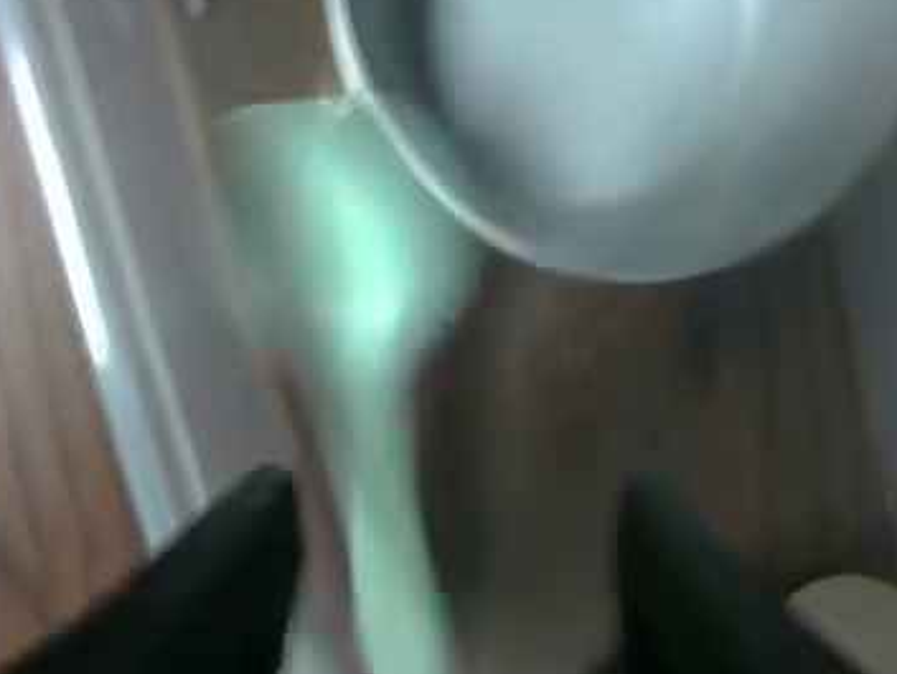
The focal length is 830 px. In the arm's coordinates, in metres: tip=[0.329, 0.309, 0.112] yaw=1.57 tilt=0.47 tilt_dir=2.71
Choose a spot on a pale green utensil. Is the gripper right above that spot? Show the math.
Pale green utensil: pixel (357, 339)
Where the gripper would land: (350, 365)
Gap right in the image ≈ 0.001 m
Gap up in the image ≈ 0.007 m
Image right, in the arm's axes = (cos(yaw), sin(yaw)) = (cos(1.57), sin(1.57)) = (0.001, 1.000)
Image up, in the arm's axes = (-sin(yaw), cos(yaw)) = (-1.000, 0.001)
Move = gap right × image right + gap up × image up = 0.001 × (0.001, 1.000) + 0.007 × (-1.000, 0.001) = (-0.007, 0.001) m
Goal = tip + move = (0.329, 0.309) + (-0.007, 0.001) = (0.322, 0.310) m
Length of the move = √((-0.007)² + 0.001²) = 0.007 m
Lined up (within 0.02 m)? 0.007 < 0.02, so yes
